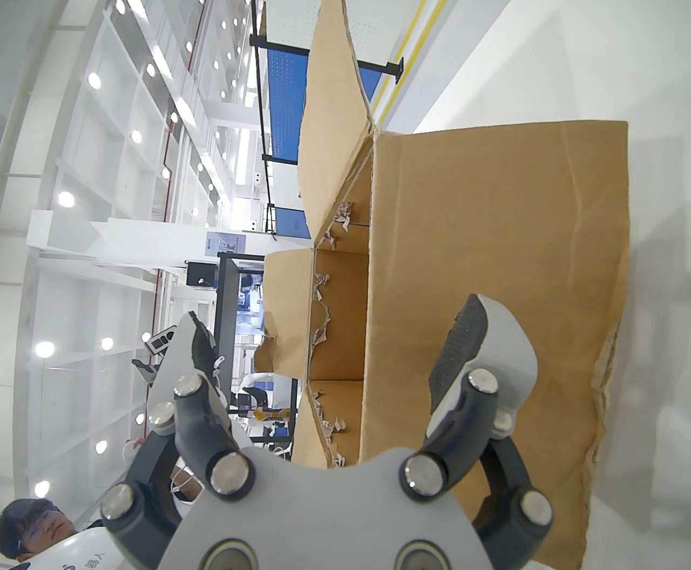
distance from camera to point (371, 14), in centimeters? 163.7 cm
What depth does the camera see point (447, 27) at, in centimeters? 143.9 cm
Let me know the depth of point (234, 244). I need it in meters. 4.203 m
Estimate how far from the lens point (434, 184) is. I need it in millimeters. 145 mm
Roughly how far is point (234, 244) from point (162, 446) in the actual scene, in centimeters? 448.9 cm
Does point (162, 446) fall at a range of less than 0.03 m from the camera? no
